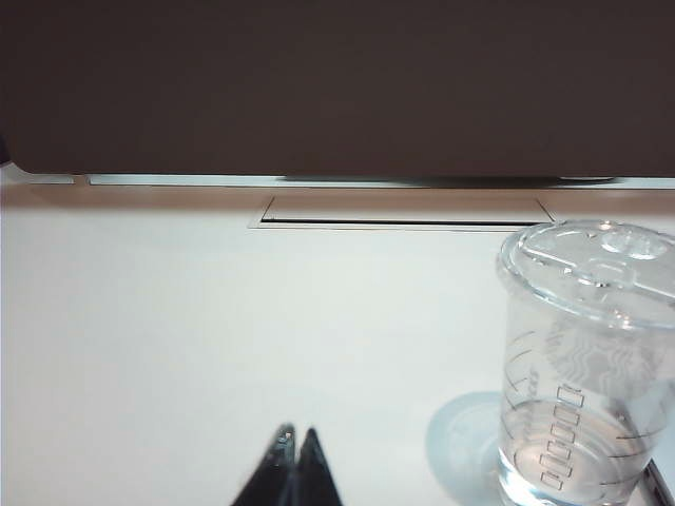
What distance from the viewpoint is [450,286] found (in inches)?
18.92

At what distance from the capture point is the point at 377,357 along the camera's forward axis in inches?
15.02

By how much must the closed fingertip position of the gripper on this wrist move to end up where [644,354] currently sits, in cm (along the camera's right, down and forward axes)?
(12.0, -0.1, 8.4)

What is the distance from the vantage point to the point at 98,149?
2.325 ft

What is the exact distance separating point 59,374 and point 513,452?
0.329 metres

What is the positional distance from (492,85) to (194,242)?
43.4 cm

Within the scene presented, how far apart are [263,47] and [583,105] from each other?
432 millimetres

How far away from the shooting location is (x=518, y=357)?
0.219 m

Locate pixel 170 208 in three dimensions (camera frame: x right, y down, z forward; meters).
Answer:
(-0.249, -0.065, 0.679)

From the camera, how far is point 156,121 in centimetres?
68.0

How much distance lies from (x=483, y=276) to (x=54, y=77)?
0.621 m

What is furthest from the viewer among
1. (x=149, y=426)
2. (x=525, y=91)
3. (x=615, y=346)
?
(x=525, y=91)

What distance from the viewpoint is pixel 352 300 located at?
17.96 inches

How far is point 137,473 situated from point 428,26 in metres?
0.568

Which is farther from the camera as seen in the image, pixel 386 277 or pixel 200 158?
pixel 200 158

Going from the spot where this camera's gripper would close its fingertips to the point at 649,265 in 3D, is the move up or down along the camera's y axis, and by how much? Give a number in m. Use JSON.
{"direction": "up", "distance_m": 0.033}

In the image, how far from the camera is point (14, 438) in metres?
0.314

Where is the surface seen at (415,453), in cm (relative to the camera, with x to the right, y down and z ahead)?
(4.3, 12.4, 29.9)

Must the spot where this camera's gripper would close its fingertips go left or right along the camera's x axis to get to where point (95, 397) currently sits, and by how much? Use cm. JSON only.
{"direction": "left", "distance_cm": 17.1}

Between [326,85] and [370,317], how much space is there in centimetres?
35.6

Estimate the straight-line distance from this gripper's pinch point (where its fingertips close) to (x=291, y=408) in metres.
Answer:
0.251

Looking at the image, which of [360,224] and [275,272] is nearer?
[275,272]

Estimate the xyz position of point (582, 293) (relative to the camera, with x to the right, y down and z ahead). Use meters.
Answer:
(0.090, 0.015, 0.184)

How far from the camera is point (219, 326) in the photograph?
0.423 metres

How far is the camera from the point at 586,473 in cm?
21.4

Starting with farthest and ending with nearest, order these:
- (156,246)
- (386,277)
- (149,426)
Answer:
(156,246)
(386,277)
(149,426)

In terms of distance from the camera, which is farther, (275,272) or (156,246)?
(156,246)
